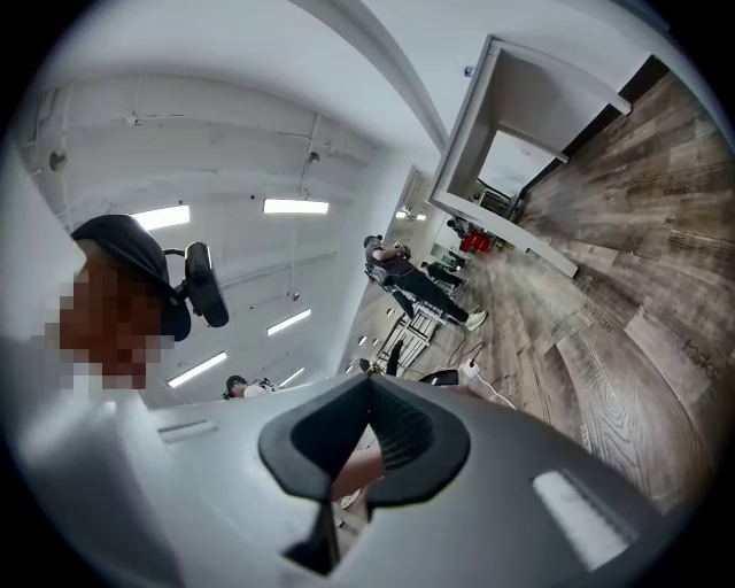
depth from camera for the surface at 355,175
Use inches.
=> Maybe 128.4 inches.
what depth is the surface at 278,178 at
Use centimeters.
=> I'd estimate 220.2 centimeters.
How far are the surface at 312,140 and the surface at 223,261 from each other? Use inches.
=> Best guess: 90.4 inches.
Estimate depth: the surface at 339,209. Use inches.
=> Close to 143.3 inches.
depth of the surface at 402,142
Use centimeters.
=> 220.8 centimeters, roughly.
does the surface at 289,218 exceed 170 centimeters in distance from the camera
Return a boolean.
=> true
